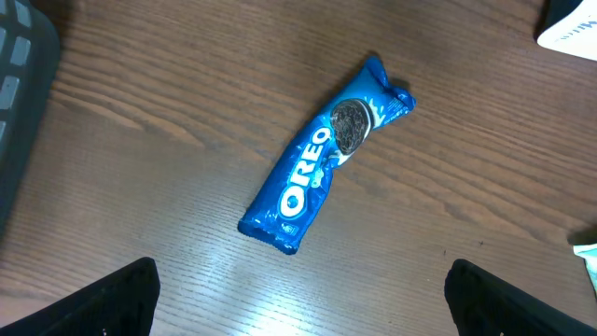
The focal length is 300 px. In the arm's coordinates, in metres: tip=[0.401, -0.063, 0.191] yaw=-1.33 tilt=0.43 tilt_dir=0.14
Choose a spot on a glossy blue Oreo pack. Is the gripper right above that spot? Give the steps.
Glossy blue Oreo pack: pixel (322, 159)
Going straight down, the gripper lands at: (290, 200)
Error right in the image ≈ 0.027 m
Error up in the image ≈ 0.038 m
Image right, in the arm's axes = (cos(yaw), sin(yaw)) = (cos(-1.33), sin(-1.33)) = (0.238, -0.971)
Image up, in the arm's axes = (-sin(yaw), cos(yaw)) = (0.971, 0.238)
Move = error right × image right + error up × image up = 0.027 × (0.238, -0.971) + 0.038 × (0.971, 0.238) = (0.043, -0.017) m
Target = tip + move = (0.401, -0.063) + (0.043, -0.017) = (0.444, -0.080) m
Length of the move = √(0.043² + (-0.017)²) = 0.046 m
Lined up (within 0.02 m)? 0.046 ≥ 0.02, so no
